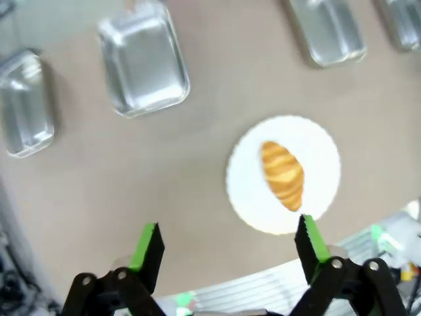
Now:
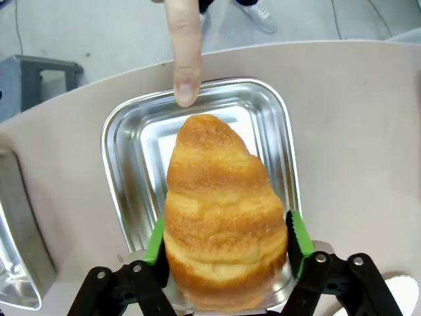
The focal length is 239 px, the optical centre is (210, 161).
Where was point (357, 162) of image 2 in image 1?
[226, 36]
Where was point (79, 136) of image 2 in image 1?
[83, 44]
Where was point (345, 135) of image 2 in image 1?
[215, 23]
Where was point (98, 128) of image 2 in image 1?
[92, 39]
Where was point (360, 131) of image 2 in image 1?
[225, 20]
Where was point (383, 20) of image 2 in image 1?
out of view
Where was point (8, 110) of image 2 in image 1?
hidden
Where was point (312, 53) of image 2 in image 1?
out of view
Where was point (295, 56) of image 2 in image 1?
out of view
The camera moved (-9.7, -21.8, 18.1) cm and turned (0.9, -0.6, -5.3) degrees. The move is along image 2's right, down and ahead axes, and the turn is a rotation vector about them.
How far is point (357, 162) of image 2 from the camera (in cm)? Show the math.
Match in image 1: (226, 36)
Lens distortion: too large to triangulate
Estimated depth ≈ 21.3 cm
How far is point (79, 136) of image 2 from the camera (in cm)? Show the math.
Match in image 1: (83, 44)
Lens distortion: too large to triangulate
Estimated depth ≈ 20.2 cm
